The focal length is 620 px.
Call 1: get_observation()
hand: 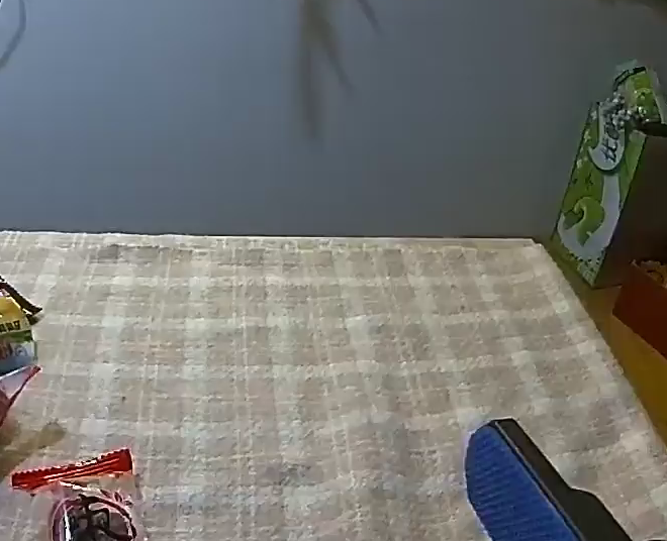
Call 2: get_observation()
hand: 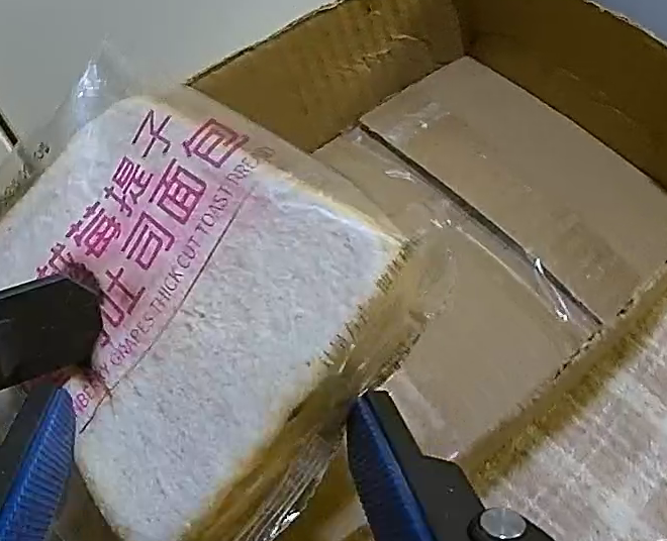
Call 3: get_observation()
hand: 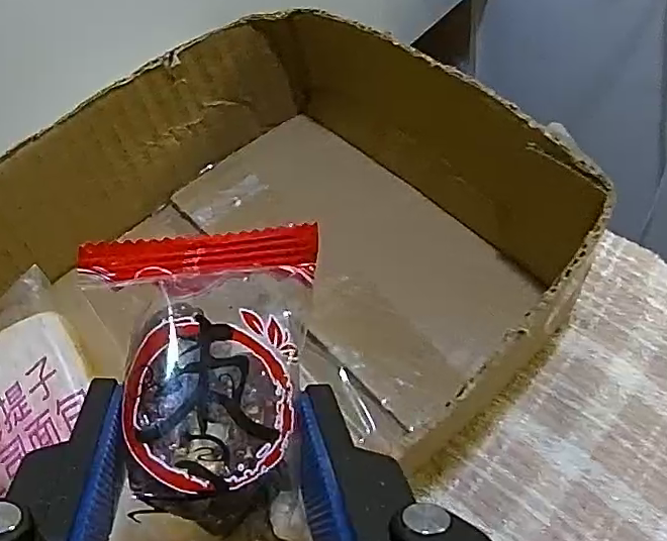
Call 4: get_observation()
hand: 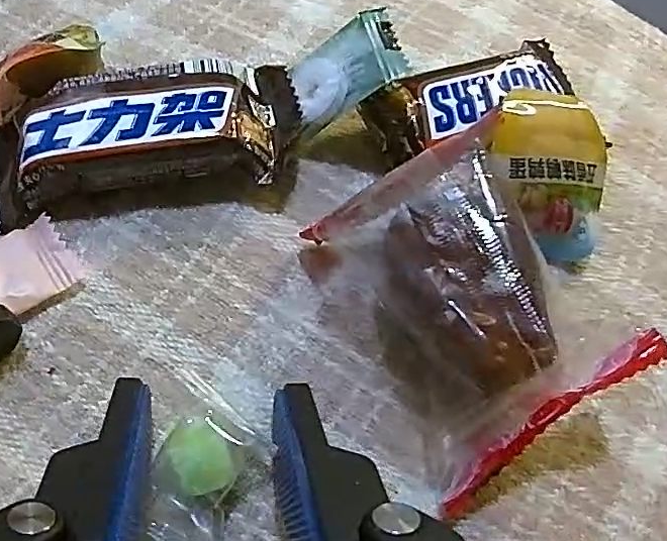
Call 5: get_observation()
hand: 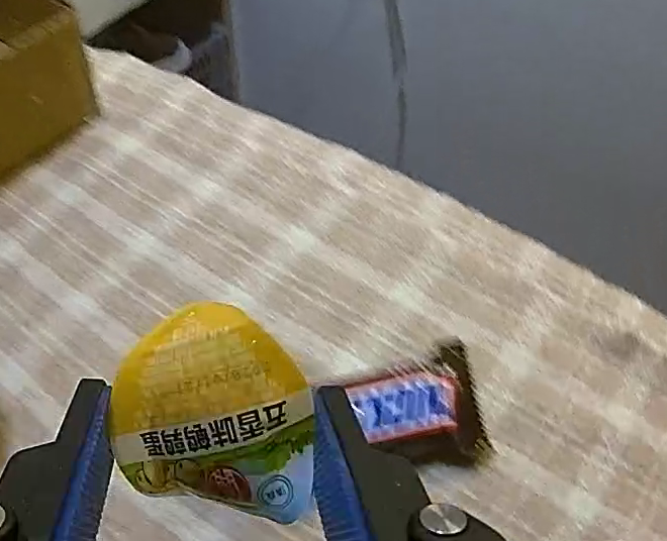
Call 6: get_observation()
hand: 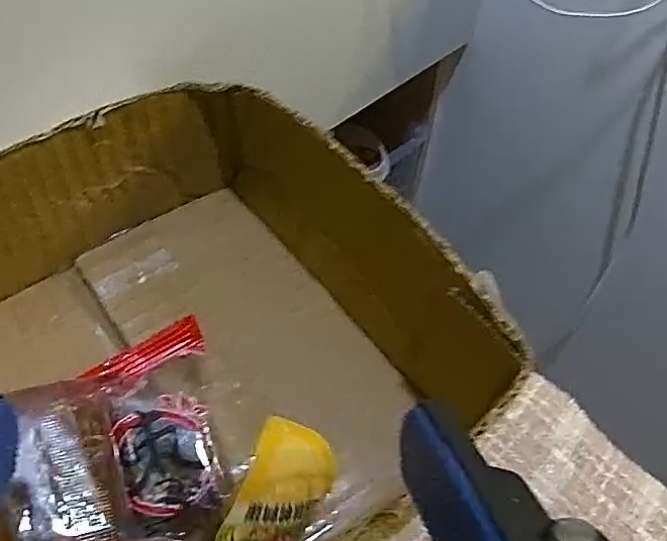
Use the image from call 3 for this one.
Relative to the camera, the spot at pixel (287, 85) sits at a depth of 27.7 centimetres.
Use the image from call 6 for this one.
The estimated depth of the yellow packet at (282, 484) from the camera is 16.2 centimetres.
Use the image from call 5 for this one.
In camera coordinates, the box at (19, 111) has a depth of 24.8 centimetres.
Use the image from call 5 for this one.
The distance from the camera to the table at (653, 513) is 19.1 centimetres.
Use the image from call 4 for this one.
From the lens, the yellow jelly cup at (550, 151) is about 14.9 centimetres away.
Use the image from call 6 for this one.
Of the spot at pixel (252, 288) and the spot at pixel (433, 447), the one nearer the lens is the spot at pixel (433, 447).
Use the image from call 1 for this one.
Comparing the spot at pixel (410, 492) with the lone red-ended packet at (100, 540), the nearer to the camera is the lone red-ended packet at (100, 540).
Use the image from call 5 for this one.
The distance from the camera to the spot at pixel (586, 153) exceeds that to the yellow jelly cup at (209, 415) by 53.1 centimetres.
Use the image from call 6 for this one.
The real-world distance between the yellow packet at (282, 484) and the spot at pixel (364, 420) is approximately 6.0 centimetres.
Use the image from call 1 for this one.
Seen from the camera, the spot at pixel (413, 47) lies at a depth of 76.7 centimetres.
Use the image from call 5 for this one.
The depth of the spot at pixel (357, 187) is 27.4 centimetres.
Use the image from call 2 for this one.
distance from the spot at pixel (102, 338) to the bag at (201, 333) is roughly 2.5 centimetres
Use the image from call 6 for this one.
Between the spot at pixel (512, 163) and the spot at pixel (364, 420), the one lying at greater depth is the spot at pixel (512, 163).
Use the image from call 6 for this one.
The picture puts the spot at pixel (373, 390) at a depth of 22.3 centimetres.
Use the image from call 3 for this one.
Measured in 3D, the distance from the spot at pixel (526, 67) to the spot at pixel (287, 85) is 49.1 centimetres.
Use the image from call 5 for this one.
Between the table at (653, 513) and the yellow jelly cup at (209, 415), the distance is 17.3 centimetres.
